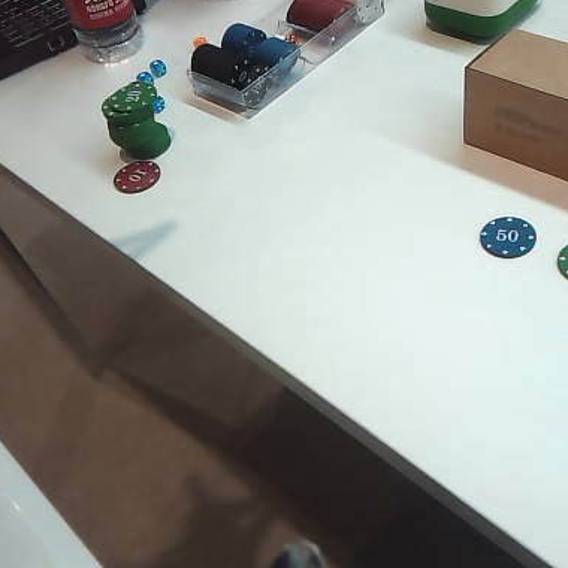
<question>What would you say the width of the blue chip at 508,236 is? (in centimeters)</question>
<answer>3.8 centimeters</answer>
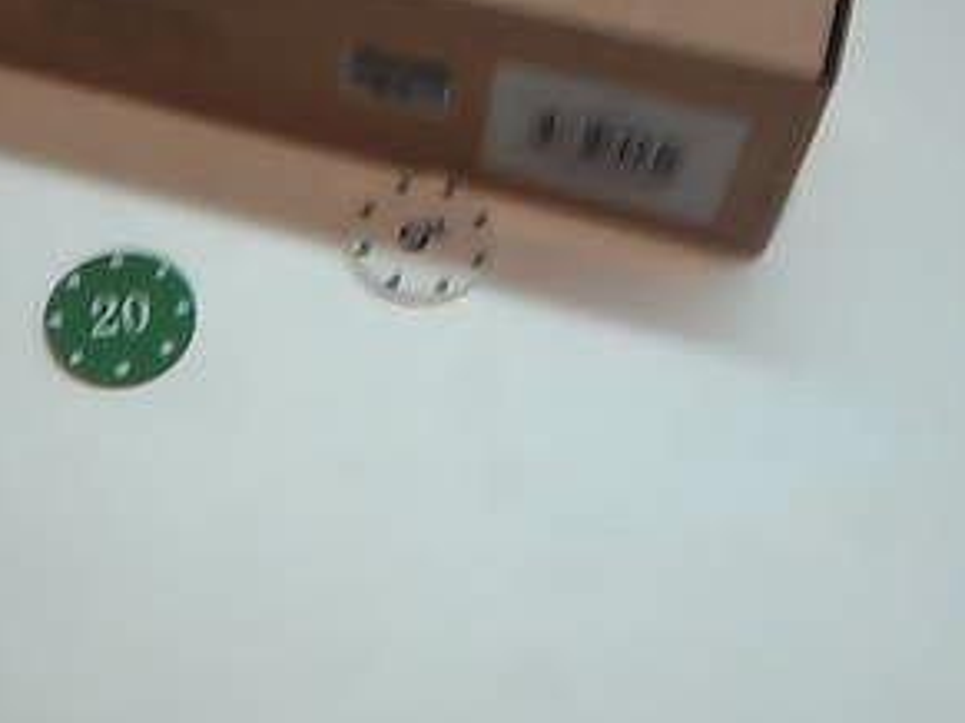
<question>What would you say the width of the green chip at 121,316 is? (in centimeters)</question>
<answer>3.9 centimeters</answer>
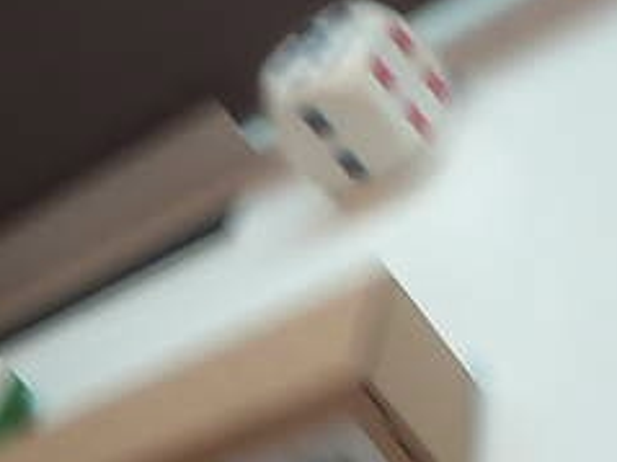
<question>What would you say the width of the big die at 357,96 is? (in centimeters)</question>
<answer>10.2 centimeters</answer>
